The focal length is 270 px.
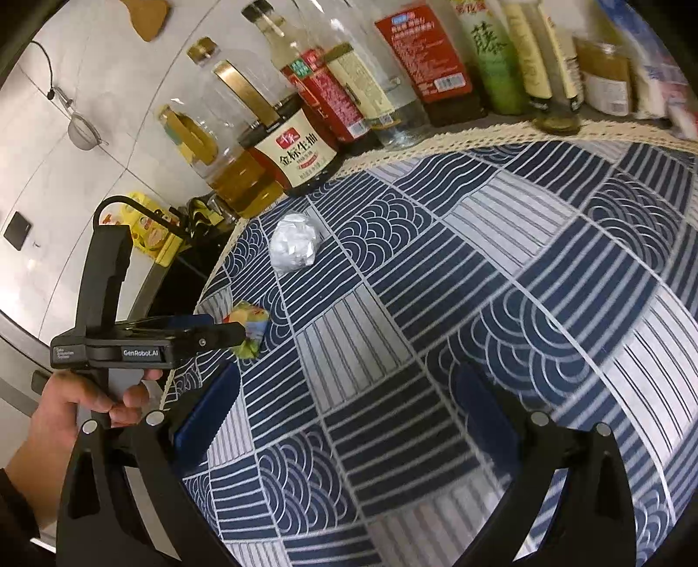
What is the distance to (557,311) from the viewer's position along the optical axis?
11.0cm

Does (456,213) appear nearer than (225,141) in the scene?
Yes

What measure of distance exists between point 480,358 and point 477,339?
1.1 cm

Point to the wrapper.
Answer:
[248, 327]

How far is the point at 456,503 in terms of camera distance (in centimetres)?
9.2

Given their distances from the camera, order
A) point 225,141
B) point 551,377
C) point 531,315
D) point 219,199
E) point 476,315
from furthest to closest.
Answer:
point 219,199 → point 225,141 → point 476,315 → point 531,315 → point 551,377

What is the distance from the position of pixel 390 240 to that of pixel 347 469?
0.552ft

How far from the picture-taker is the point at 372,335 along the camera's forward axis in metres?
0.17

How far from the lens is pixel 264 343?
0.23 m

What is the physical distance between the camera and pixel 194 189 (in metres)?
0.60

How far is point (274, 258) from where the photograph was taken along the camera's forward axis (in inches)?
9.31

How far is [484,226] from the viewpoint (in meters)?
0.16

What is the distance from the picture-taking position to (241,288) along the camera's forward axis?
1.018 feet

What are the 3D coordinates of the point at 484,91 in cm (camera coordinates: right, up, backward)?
(14.4, 20.6, -19.4)

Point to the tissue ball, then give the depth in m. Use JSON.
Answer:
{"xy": [294, 244], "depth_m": 0.227}

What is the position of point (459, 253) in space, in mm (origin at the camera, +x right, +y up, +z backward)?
(75, 24, -166)

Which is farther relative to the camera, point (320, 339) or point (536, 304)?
point (320, 339)

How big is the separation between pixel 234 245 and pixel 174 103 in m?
0.24

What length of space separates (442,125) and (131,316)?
2.889 ft
